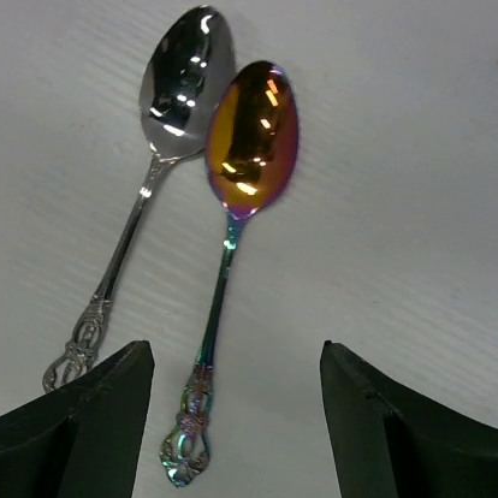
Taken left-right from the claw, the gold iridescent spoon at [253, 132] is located 0.006 m right.
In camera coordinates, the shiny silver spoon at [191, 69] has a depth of 0.162 m.
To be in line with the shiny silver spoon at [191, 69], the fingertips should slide 0.015 m left.
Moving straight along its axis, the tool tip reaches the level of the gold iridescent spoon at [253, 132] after 0.067 m.
